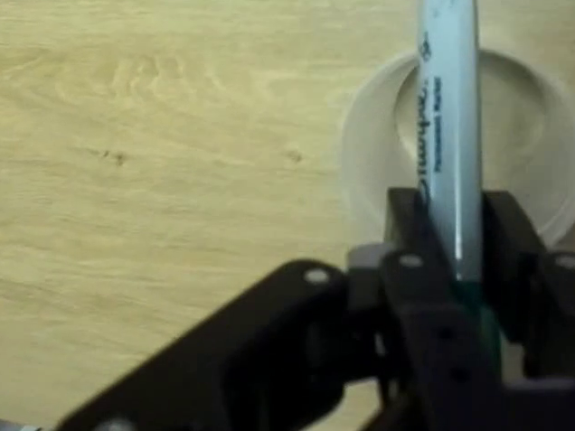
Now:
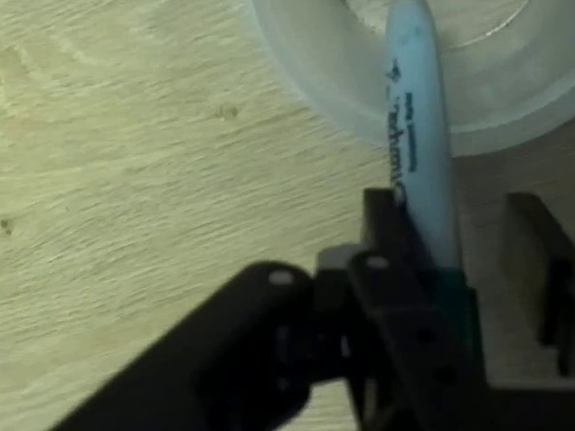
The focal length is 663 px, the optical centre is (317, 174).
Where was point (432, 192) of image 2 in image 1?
moved
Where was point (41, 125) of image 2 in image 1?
[172, 110]
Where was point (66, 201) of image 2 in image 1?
[166, 161]
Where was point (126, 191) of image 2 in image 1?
[208, 173]
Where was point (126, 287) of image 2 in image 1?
[180, 229]
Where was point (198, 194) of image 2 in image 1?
[253, 195]
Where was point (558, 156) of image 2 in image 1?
hidden
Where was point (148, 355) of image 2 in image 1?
on the gripper
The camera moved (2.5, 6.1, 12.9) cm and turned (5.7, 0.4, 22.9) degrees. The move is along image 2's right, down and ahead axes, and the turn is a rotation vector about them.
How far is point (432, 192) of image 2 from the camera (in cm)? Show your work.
In image 1: it moved, so can't triangulate
Depth by eye ≈ 16.2 cm
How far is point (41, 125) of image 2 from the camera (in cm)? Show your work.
In image 1: (172, 110)
Lens distortion: small
With the camera's turn undone = (172, 110) rotated by (-5.7, -0.4, -22.9) degrees = (167, 237)
Disparity in x = 167 - 41 = 126 px
Pixels from centre = 167 - 317 = -150 px
Depth = (focal length * move right - pixels from centre * move ahead) / disparity = (663 * 2.5 - (-150) * 12.9) / 126 = (1657.5 - (-1935)) / 126 = 3592.5 / 126 = 28.5 cm
